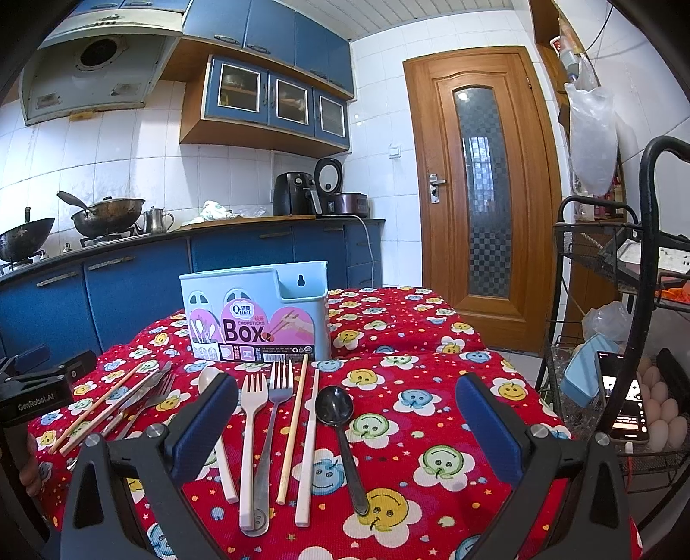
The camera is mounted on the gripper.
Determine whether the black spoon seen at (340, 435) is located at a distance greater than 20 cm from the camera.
Nope.
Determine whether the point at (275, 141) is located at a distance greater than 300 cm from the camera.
Nope.
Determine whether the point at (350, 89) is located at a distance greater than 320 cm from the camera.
Nope.
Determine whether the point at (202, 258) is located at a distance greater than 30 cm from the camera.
Yep.
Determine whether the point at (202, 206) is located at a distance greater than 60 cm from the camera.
Yep.
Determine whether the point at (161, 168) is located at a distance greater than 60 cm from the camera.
Yep.
